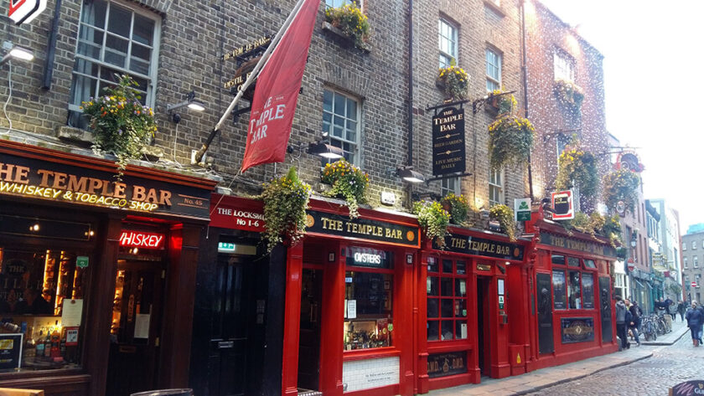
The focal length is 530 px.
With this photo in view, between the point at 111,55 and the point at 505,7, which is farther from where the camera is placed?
the point at 505,7

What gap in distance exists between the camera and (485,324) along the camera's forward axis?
46.9 ft

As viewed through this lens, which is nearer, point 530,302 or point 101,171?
point 101,171

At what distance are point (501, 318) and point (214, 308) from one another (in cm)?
858

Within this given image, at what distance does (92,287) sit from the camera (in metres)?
7.18

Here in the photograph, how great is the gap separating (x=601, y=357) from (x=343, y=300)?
12459mm

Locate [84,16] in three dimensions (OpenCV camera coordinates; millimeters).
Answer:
(-3822, -2596, 7547)

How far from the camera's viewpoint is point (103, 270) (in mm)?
7117

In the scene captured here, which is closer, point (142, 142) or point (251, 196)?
point (142, 142)

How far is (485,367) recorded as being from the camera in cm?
1413

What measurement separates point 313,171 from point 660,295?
4254 centimetres

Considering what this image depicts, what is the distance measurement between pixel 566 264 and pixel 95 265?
14.9 m

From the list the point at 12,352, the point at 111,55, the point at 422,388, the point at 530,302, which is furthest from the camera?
the point at 530,302

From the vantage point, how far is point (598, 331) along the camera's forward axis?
1877cm

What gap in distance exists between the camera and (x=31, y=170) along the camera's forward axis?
20.8 feet

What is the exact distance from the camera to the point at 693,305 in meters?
21.9

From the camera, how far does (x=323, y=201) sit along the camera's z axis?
9586mm

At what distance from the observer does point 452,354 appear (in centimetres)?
1270

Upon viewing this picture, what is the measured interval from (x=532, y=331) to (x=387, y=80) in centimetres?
850

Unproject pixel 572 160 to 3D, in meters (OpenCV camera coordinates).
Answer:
(7.25, -1.24, 17.44)

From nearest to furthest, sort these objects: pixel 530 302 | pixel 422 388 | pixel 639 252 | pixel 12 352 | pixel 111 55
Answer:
pixel 12 352, pixel 111 55, pixel 422 388, pixel 530 302, pixel 639 252

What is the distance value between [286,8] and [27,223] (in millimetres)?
5848

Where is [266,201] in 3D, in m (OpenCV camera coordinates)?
(-1.40, 0.06, 8.72)
